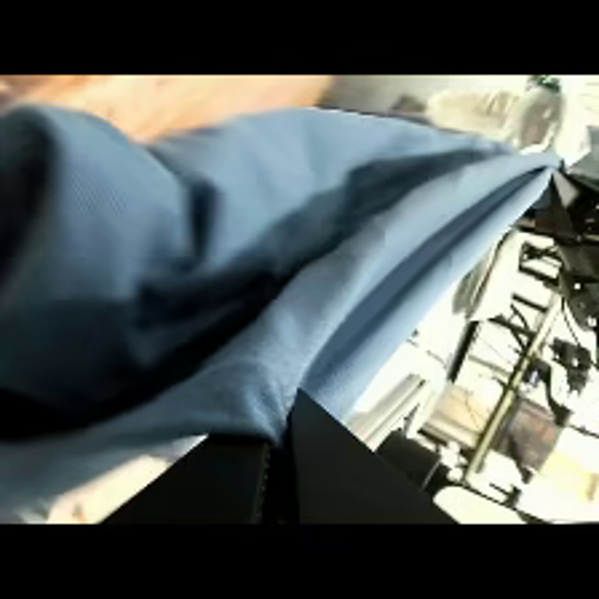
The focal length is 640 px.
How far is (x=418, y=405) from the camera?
94.0 centimetres

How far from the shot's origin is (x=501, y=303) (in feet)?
3.421

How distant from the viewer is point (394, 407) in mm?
861

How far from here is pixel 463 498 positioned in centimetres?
73.1

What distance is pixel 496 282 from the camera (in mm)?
966

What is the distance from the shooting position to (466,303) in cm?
98.1

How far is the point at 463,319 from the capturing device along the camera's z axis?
102.3 cm

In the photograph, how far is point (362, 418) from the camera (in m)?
0.800

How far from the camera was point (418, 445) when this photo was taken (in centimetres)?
80.3
